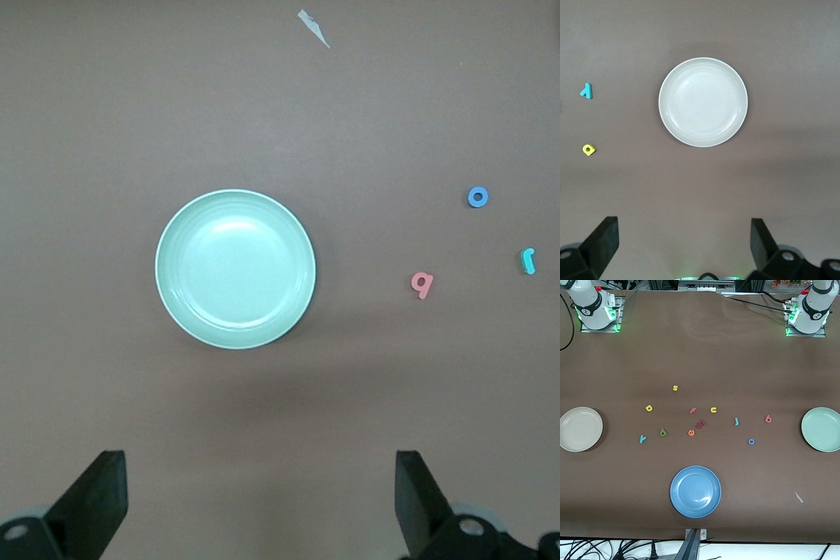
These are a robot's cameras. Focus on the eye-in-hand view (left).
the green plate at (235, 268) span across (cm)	19.8
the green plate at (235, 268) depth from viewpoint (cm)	58.1
